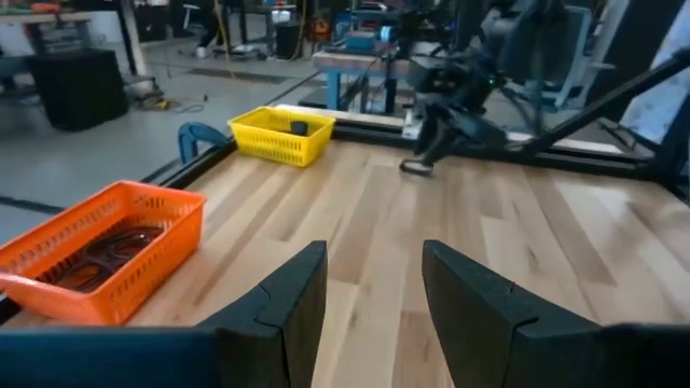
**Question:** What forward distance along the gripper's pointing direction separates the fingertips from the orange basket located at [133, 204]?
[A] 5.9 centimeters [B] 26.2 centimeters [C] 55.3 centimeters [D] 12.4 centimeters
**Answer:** [B]

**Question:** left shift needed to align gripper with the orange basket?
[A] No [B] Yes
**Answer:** [B]

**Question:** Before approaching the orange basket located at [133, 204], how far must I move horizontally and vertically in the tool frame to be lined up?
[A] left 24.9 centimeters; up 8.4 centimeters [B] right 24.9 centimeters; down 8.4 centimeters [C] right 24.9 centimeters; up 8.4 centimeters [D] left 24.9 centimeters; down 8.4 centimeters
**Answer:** [D]

